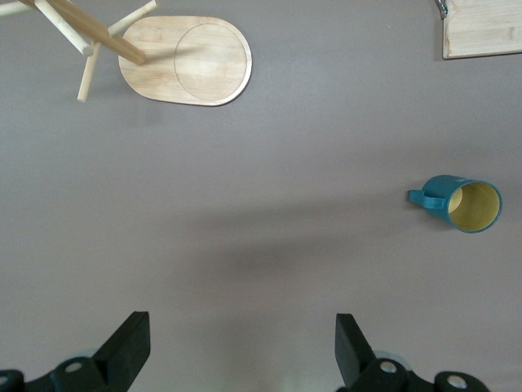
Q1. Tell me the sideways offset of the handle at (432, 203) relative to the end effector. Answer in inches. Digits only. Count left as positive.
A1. -10.6

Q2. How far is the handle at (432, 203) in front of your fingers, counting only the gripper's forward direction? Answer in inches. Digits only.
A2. 12.7

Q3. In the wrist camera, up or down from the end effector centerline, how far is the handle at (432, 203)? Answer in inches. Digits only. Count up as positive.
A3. 1.1

